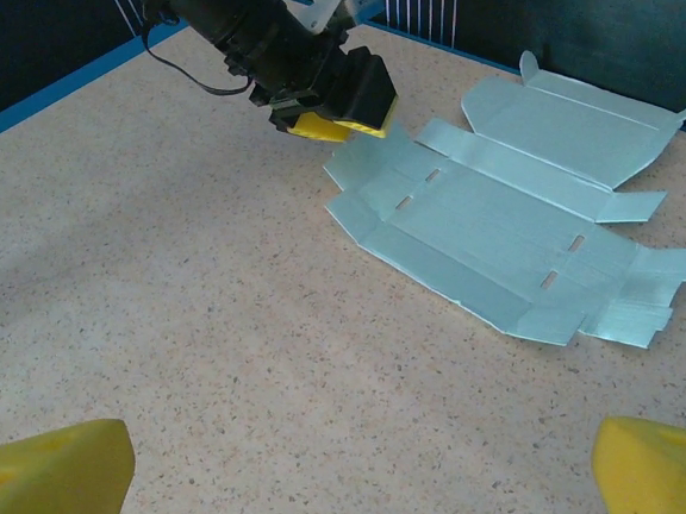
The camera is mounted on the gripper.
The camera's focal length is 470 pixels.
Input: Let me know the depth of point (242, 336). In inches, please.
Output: About 14.8 inches.
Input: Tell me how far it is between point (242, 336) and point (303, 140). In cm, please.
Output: I'd say 23.9 centimeters.
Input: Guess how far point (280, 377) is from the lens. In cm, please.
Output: 34.8 centimeters or so.
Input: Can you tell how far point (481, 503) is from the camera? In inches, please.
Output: Approximately 10.9 inches.
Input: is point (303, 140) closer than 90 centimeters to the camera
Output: Yes.
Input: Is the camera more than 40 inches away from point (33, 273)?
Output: No.
